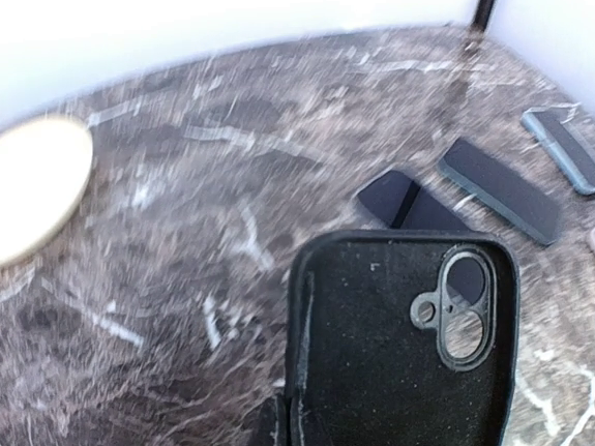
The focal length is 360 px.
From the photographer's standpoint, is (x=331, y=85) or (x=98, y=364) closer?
(x=98, y=364)

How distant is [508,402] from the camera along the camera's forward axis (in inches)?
3.72

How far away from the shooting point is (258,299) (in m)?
0.256

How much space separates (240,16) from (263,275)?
0.415 m

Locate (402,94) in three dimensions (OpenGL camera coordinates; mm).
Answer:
(136, 165, -428)

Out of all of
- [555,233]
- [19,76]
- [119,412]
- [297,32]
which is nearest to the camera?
[119,412]

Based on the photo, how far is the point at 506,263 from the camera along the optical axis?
4.04 inches

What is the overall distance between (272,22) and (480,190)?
0.405 metres

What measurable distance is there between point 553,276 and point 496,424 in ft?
0.832

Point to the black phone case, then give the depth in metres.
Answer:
(398, 355), 0.096 metres

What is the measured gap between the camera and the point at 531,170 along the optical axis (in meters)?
0.360

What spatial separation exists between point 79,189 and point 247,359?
0.717ft

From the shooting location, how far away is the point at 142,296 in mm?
251

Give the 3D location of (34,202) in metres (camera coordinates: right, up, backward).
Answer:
(-0.268, 0.021, -0.293)

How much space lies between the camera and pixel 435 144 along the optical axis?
372mm

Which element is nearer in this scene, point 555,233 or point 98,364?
point 98,364

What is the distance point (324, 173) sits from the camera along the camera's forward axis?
335 mm

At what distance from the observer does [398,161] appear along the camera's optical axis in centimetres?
35.0
